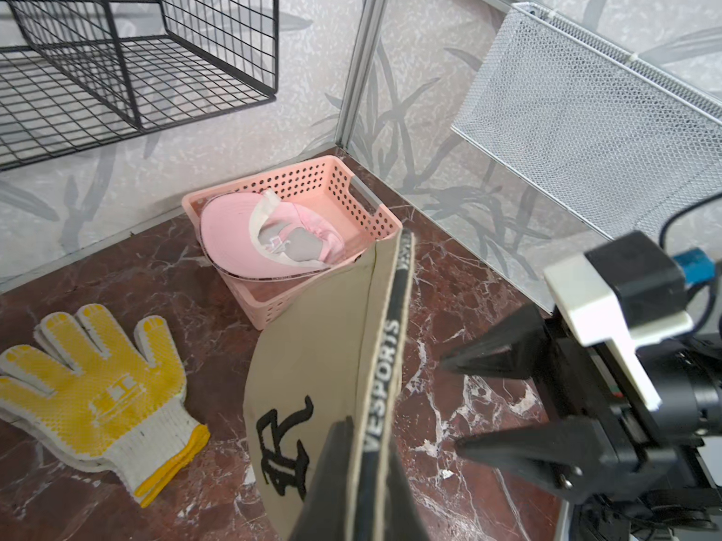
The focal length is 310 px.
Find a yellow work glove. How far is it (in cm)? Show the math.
Location: (93, 389)
Edges: (37, 341), (203, 448)
Size in pixels = √((203 - 37)² + (448 - 341)²) = 197 px
Physical size ≈ 22.7 cm
Distance from the camera = focal length · physical size / size in pixels = 310 · 22.7 / 197 = 35.7 cm
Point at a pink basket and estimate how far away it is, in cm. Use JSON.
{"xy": [335, 176], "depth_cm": 63.2}
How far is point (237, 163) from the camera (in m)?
0.627
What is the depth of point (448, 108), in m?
0.662
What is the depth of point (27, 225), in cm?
40.2
